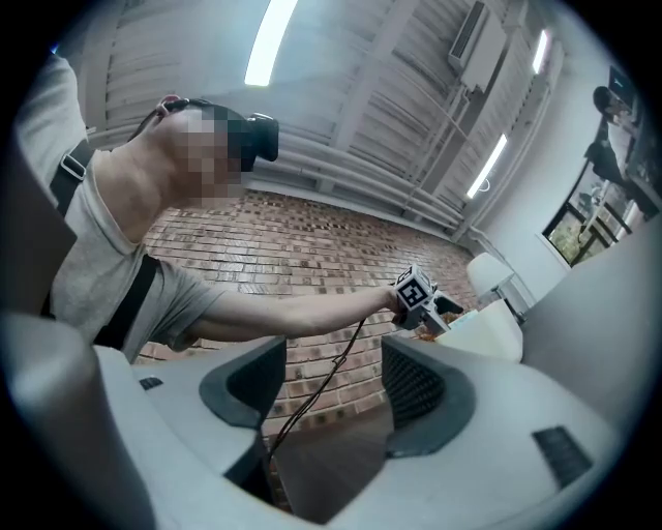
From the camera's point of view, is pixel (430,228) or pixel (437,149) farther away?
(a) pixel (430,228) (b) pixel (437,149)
a
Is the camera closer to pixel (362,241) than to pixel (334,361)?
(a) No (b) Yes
a
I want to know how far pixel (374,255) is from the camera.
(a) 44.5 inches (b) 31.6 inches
a
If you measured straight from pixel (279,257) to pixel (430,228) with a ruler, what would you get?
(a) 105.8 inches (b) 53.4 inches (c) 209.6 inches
a
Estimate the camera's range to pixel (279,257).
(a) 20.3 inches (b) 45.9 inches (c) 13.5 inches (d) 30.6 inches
d
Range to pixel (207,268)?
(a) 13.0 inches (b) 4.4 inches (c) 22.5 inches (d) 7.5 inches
c
